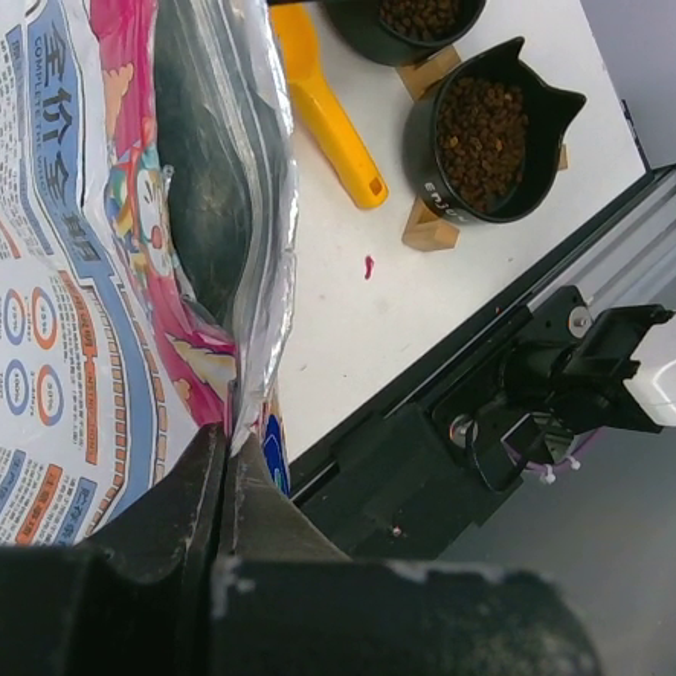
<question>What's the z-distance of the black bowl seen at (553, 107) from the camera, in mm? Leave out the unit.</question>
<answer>474</answer>
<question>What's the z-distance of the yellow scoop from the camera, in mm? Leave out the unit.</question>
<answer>419</answer>
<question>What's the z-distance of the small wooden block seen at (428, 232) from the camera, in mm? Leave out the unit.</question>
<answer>469</answer>
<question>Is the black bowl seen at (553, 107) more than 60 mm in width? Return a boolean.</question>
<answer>true</answer>
